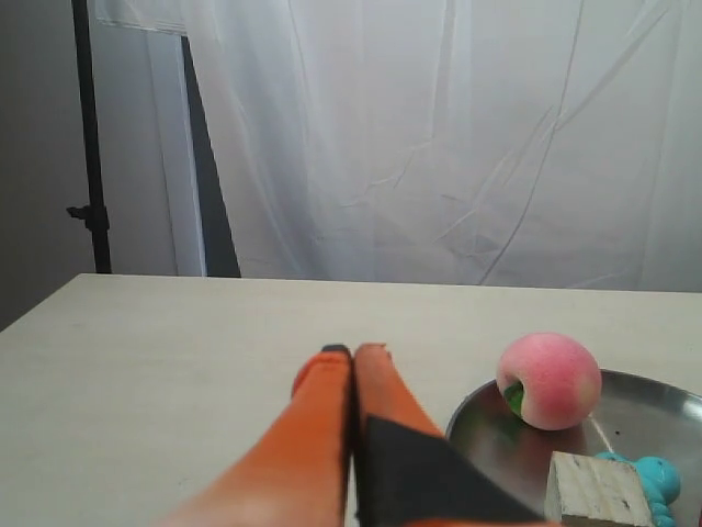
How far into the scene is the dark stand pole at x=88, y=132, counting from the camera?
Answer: 77.8cm
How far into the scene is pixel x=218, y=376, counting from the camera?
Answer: 52.1cm
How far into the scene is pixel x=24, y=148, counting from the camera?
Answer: 102.0cm
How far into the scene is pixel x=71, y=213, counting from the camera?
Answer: 82.8cm
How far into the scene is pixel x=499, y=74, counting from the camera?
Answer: 72.8cm
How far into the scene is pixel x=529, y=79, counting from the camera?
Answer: 72.4cm
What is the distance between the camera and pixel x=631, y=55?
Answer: 69.6cm
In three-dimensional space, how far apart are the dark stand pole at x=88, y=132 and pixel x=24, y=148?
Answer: 33.8cm
